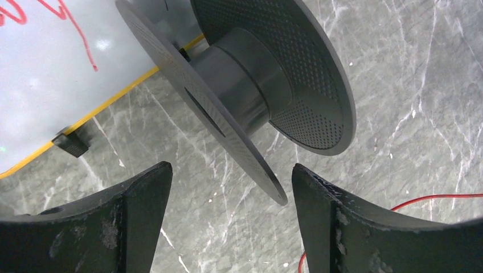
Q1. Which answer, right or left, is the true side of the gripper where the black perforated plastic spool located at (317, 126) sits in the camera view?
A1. right

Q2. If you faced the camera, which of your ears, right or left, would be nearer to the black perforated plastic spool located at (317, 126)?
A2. left

